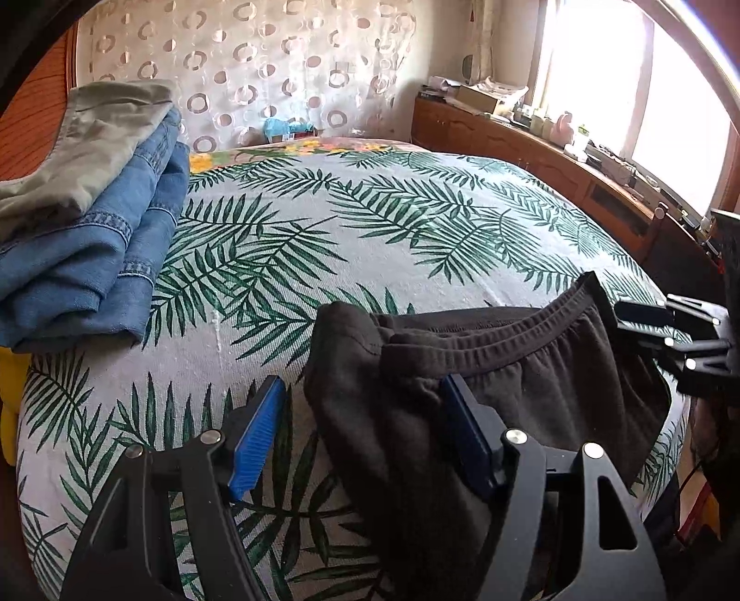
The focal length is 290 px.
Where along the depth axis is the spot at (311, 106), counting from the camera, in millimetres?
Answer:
Around 1564 mm
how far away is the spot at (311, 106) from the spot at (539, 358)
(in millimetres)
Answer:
Around 2066 mm
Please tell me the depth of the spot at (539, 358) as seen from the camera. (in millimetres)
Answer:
Around 134 mm
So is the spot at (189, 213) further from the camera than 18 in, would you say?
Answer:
No
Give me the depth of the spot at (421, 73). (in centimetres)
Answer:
Around 157.7 cm
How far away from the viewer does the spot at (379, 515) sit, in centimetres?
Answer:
Around 8.6 cm
